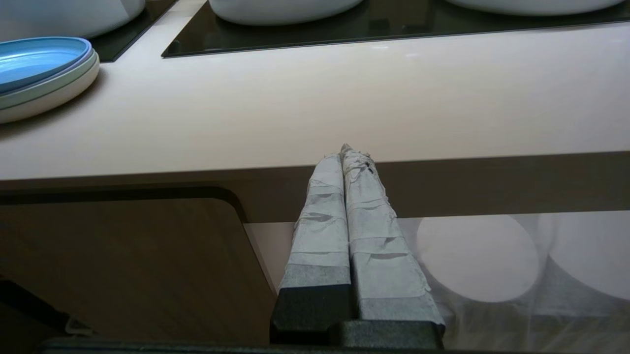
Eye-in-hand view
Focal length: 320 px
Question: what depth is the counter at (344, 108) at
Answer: Roughly 35.7 centimetres.

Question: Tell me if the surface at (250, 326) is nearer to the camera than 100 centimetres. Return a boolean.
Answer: True

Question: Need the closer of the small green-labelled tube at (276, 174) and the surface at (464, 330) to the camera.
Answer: This image doesn't seem to have a small green-labelled tube in it.

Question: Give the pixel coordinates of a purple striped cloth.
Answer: I can't see the purple striped cloth here.

